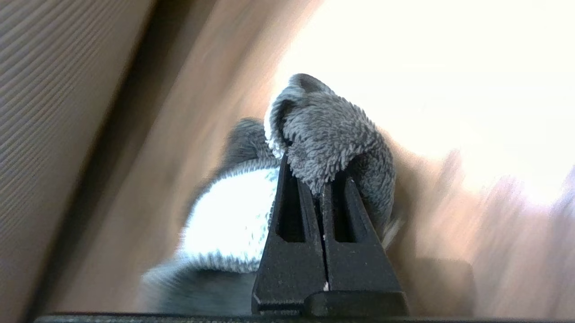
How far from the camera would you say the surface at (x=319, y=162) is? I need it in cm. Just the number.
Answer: 9.6
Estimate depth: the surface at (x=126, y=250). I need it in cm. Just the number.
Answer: 21.1
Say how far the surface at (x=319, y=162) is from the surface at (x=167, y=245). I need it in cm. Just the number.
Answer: 14.0
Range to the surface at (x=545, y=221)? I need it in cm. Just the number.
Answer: 11.5
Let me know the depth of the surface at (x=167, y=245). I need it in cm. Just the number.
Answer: 19.0
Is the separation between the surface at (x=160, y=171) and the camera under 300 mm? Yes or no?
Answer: Yes
